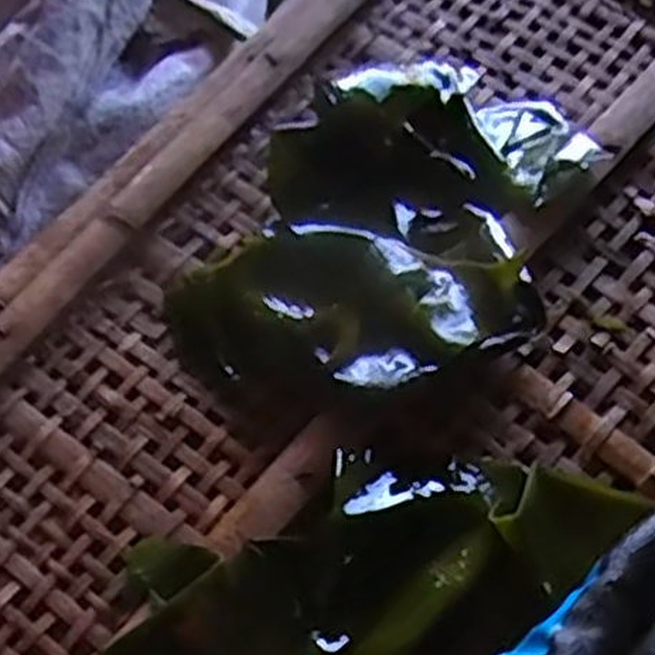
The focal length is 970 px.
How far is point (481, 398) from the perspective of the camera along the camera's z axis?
59.2cm

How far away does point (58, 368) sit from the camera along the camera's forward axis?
663mm

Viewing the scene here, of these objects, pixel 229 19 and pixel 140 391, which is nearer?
pixel 140 391

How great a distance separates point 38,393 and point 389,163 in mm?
283

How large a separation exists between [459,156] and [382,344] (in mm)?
162

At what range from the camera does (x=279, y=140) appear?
0.676 m

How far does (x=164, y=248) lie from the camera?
0.703 meters

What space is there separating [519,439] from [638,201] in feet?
0.652

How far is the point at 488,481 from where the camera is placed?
56.8 centimetres

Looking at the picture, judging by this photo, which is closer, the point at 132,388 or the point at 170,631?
the point at 170,631

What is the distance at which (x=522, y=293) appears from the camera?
59.4cm

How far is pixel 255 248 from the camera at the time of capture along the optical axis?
0.662 metres

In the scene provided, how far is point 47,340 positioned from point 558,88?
419 mm

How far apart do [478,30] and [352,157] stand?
19.0 cm

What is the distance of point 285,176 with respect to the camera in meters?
0.685

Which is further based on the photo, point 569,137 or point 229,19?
point 229,19

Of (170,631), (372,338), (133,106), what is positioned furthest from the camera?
(133,106)

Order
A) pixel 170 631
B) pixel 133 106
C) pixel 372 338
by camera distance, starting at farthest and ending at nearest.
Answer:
pixel 133 106
pixel 372 338
pixel 170 631

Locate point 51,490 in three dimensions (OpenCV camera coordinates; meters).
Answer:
(-0.175, 0.104, 0.618)

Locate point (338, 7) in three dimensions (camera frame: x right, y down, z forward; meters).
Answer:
(0.010, -0.250, 0.792)

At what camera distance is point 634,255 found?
644mm

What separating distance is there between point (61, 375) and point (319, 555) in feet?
0.744

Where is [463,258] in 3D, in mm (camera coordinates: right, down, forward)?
(89, -45, 632)
